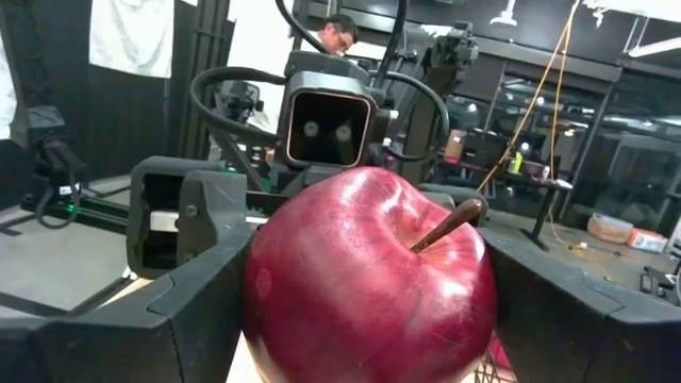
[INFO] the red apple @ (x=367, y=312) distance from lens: 7.0 cm.
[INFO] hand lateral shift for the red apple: Left: 0.5 cm.
